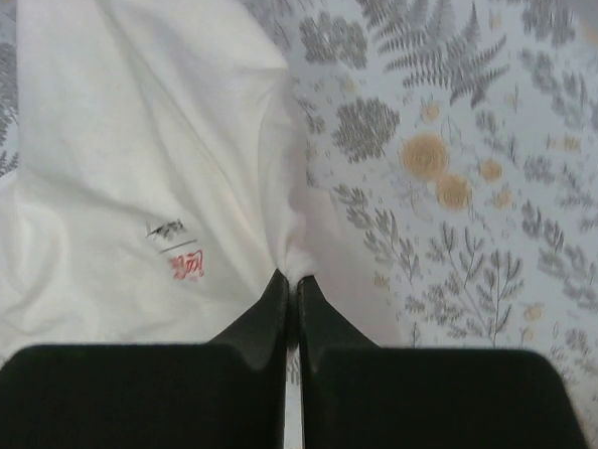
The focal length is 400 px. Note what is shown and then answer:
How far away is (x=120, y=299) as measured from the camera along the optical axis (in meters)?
0.355

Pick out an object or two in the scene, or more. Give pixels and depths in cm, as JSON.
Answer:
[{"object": "shirt", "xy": [148, 160], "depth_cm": 31.5}]

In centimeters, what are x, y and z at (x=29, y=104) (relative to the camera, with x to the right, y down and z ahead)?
(-22.6, -10.1, 32.8)

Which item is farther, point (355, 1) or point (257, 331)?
point (355, 1)

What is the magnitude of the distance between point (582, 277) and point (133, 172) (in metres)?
0.384

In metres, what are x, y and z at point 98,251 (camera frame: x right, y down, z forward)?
(-0.180, 0.024, 0.352)

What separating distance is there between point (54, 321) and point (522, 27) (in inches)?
20.07

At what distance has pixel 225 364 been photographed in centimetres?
3.6

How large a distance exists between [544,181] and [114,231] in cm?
37.6

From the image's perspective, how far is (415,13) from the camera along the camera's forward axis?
0.365 metres

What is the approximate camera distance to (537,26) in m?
0.350

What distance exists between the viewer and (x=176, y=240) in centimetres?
32.8

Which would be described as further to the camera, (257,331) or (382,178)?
(382,178)

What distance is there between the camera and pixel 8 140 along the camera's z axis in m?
0.412

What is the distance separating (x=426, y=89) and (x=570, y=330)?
24.1 centimetres

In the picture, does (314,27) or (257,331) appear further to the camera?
(314,27)

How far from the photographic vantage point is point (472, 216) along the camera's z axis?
1.130ft

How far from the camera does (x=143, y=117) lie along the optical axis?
0.998 ft
